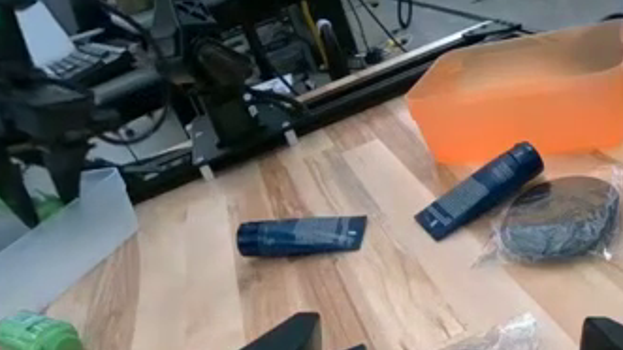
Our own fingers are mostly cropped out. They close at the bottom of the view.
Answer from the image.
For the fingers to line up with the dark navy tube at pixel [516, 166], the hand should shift 3.2 inches right.
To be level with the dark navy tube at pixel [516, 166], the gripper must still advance 14.1 inches.
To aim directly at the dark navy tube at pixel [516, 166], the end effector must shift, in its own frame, down.
